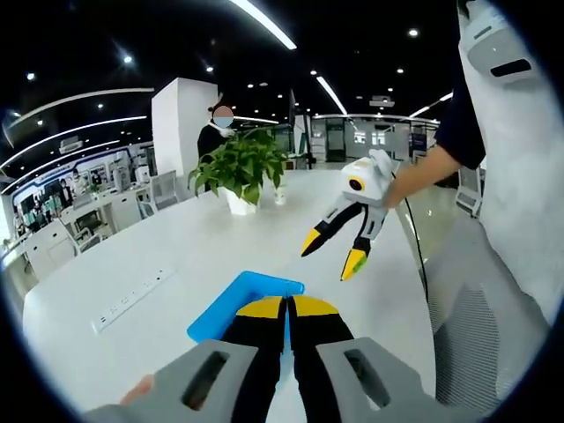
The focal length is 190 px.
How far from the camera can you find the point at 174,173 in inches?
89.55

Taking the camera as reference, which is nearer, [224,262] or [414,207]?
[224,262]

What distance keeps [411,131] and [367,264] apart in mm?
6236

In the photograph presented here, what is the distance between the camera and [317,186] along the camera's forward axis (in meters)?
1.16

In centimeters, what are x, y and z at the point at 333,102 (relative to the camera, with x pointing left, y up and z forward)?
(-143.9, 332.4, 481.4)

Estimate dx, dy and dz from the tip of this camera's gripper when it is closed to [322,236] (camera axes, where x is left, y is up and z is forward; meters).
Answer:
(-0.058, 0.019, 0.188)

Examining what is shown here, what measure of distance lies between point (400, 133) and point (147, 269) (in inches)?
254.69

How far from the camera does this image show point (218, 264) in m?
0.44

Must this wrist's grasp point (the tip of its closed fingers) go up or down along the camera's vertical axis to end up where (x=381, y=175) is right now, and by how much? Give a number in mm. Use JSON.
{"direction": "up", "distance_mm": 114}

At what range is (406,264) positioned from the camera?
36.4 cm

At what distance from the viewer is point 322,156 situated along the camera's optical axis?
568.8 centimetres

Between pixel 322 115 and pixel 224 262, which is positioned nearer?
pixel 224 262

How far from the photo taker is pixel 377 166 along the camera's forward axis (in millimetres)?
252

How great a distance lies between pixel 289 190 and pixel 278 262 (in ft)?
2.31

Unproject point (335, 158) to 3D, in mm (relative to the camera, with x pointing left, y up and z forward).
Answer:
(-1592, 1755, 5702)

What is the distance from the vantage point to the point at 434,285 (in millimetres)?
280

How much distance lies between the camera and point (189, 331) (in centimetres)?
19.5

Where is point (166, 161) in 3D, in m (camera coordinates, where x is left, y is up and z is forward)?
(2.221, 0.949, 2.879)

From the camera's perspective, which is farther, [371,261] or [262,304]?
[371,261]

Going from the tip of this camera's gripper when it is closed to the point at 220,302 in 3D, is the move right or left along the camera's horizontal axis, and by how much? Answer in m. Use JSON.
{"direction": "left", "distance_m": 0.109}

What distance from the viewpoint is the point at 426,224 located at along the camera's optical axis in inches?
85.00

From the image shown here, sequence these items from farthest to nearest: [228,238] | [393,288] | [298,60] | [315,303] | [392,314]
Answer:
[298,60] → [228,238] → [393,288] → [392,314] → [315,303]

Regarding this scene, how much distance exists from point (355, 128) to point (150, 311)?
620.4cm

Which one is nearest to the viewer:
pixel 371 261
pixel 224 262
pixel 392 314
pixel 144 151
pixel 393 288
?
pixel 392 314

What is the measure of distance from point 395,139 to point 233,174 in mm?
5984

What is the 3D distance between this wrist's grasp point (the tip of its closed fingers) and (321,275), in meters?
0.29

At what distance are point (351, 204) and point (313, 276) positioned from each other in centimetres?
17.8
